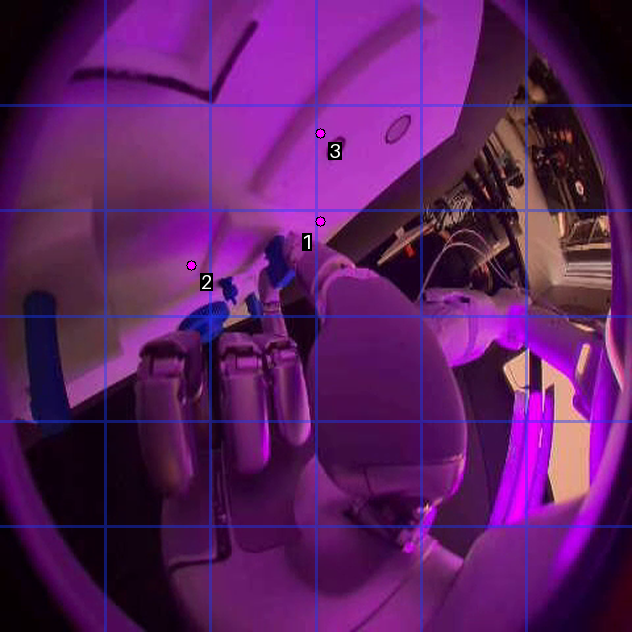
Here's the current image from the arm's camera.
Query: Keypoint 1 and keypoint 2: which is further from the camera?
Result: keypoint 1
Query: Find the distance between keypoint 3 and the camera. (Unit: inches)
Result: 2.6
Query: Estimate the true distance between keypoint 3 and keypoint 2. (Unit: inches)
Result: 3.9
